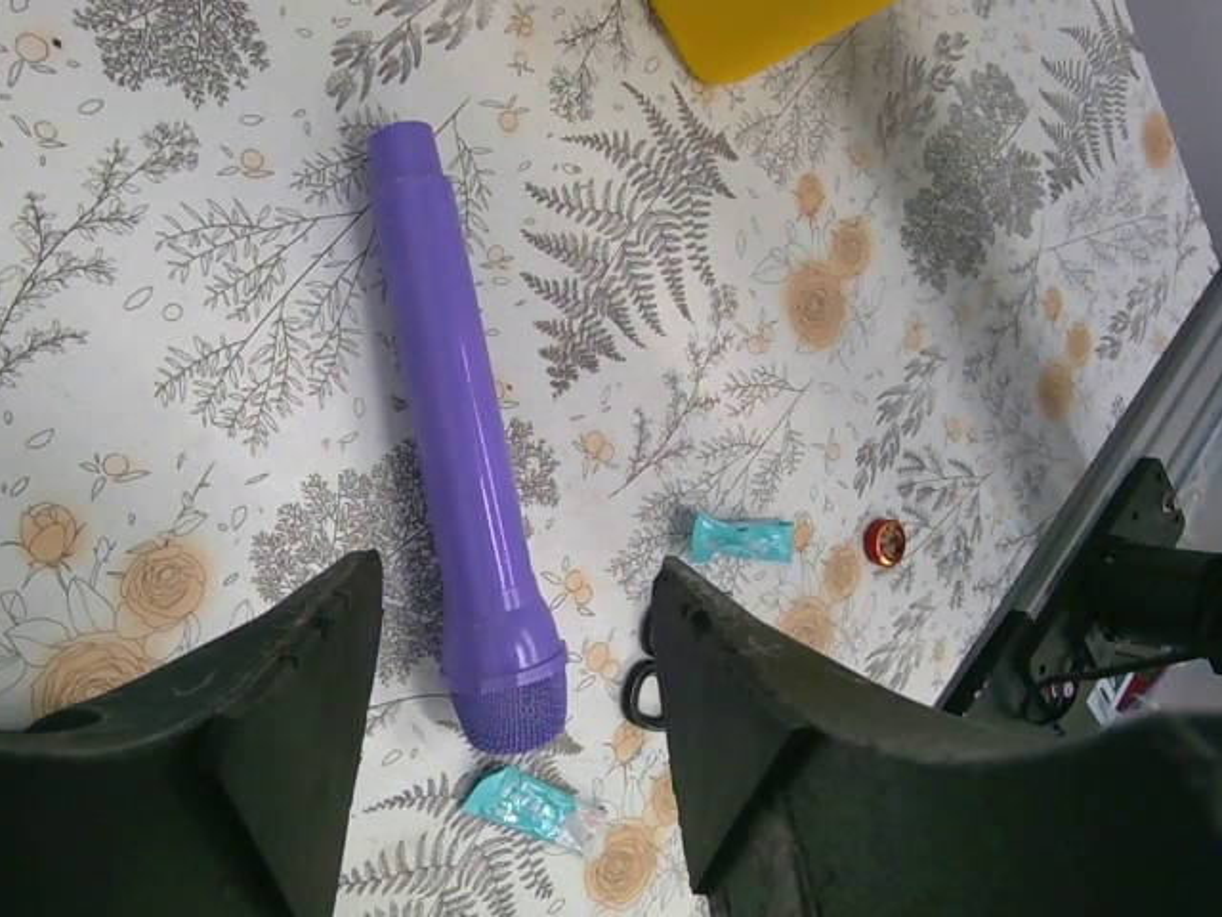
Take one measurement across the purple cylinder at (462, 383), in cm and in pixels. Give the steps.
Actual size ≈ 23.1 cm
Endpoints: (424, 124), (517, 754)
Apparent size = sqrt((517 - 424)^2 + (754 - 124)^2) = 637 px
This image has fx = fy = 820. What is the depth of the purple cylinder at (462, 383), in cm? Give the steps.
Depth = focal length * actual size / apparent size = 820 * 23.1 / 637 = 29.7 cm
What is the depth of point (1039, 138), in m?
0.512
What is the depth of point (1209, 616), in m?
0.471
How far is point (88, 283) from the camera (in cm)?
26.9
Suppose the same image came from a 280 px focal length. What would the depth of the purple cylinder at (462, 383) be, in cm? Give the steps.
Depth = focal length * actual size / apparent size = 280 * 23.1 / 637 = 10.2 cm
